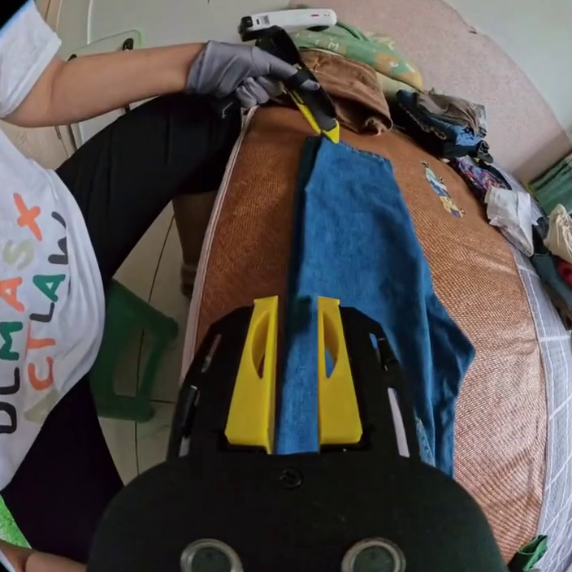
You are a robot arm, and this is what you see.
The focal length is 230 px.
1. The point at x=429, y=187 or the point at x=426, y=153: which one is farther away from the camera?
the point at x=426, y=153
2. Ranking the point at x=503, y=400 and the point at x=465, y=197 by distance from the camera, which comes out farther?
the point at x=465, y=197
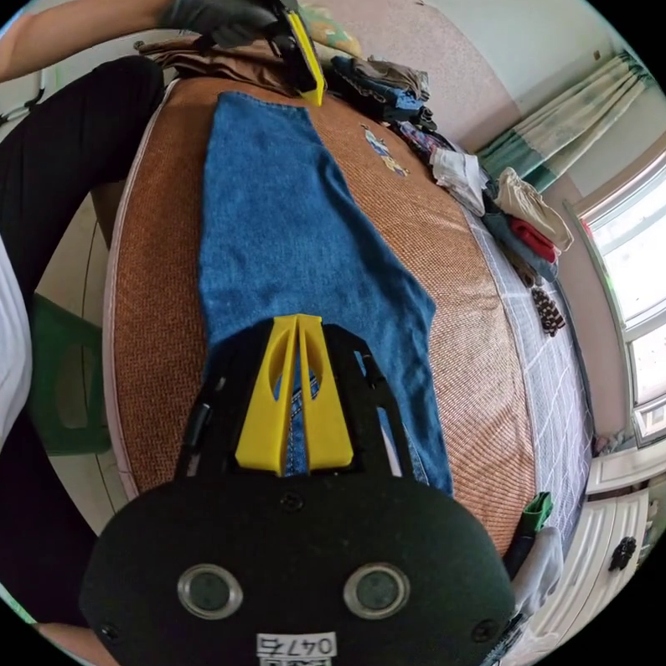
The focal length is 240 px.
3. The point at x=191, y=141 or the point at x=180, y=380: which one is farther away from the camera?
the point at x=191, y=141
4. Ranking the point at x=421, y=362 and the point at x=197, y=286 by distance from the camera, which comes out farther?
the point at x=421, y=362
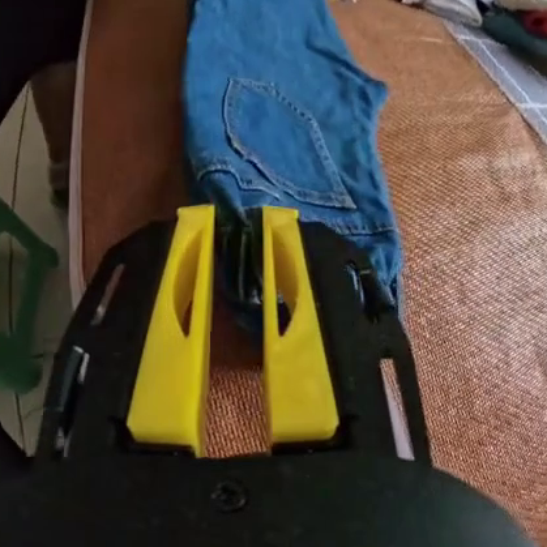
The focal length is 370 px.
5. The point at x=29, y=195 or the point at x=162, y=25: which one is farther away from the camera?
the point at x=29, y=195
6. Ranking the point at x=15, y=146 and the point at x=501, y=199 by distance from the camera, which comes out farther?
the point at x=15, y=146
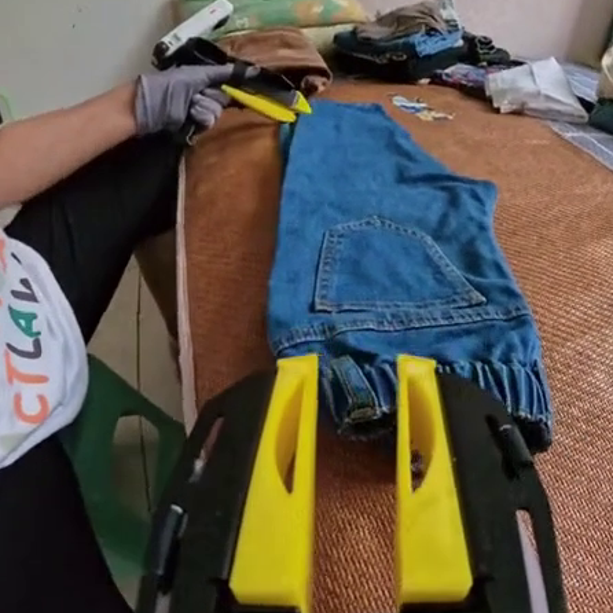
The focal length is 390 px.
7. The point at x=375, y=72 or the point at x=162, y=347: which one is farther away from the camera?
the point at x=162, y=347
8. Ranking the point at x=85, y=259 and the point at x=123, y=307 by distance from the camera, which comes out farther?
the point at x=123, y=307
